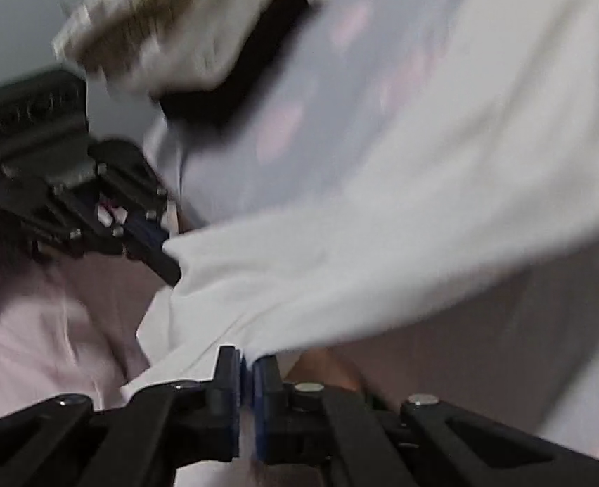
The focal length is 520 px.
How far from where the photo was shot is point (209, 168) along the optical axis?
0.662 meters

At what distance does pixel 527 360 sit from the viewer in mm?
235

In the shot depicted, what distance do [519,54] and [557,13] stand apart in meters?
0.047

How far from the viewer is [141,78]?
0.615m

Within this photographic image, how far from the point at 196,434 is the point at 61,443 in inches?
1.22

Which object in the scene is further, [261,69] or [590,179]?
[261,69]

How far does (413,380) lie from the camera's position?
0.282m

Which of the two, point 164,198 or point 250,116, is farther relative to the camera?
point 250,116

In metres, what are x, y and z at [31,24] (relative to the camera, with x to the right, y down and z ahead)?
(-0.901, -0.753, 1.515)

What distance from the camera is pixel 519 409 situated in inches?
8.88

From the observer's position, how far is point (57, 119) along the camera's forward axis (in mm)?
356

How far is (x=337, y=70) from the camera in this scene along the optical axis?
0.530 metres

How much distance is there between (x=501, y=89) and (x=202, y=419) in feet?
1.005

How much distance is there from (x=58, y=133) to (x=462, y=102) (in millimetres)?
297

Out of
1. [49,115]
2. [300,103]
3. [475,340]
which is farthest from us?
[300,103]

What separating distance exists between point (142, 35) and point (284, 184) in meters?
0.265

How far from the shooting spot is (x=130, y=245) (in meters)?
0.319

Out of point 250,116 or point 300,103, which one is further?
point 250,116

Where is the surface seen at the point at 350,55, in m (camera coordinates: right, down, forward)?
(0.056, -0.197, 0.527)

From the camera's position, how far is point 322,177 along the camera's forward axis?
453 millimetres

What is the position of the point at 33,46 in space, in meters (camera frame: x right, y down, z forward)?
(-0.899, -0.677, 1.544)

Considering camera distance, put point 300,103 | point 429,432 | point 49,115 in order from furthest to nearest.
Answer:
point 300,103 → point 49,115 → point 429,432

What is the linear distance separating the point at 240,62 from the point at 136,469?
656 millimetres
